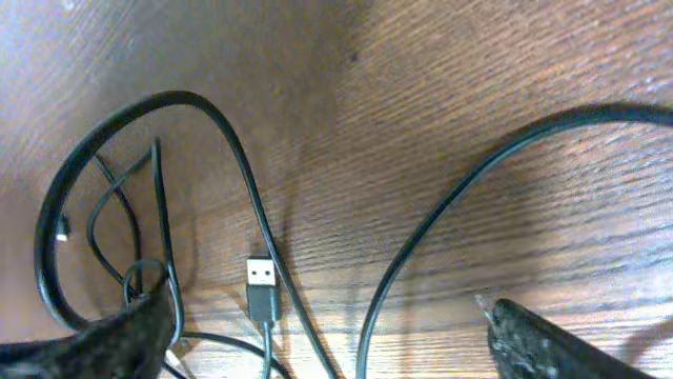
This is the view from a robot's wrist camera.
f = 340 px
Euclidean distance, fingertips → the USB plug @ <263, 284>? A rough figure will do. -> 69 millimeters
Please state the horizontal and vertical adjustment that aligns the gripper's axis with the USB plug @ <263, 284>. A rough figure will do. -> left: 32 millimeters and down: 33 millimeters
